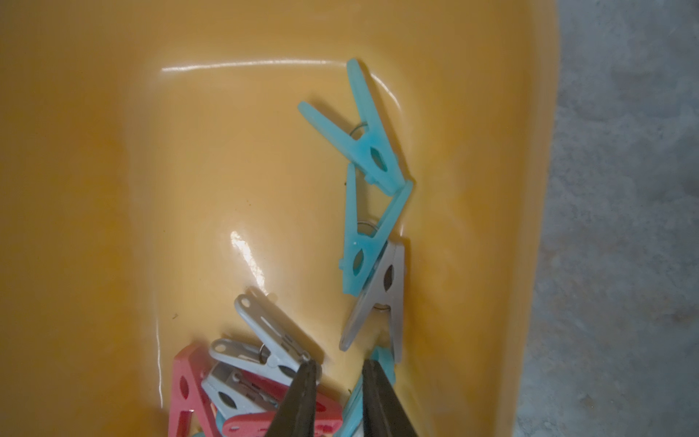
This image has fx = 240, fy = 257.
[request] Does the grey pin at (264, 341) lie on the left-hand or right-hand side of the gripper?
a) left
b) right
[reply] a)
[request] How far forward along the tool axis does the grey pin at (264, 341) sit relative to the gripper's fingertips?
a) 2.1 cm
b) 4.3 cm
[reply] a)
